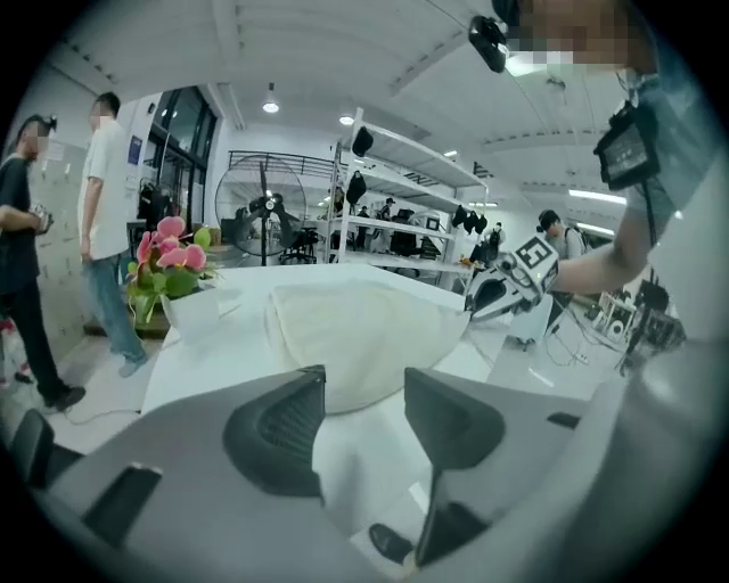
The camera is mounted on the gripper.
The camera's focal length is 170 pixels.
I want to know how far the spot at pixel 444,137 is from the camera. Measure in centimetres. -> 204 centimetres
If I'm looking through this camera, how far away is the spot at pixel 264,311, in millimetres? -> 291 millimetres
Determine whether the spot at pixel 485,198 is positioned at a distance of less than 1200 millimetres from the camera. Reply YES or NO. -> NO
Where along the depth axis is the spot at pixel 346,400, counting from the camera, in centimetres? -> 15 centimetres
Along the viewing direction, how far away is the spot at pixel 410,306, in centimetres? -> 37 centimetres
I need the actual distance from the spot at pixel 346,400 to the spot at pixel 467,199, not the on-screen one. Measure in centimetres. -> 323 centimetres
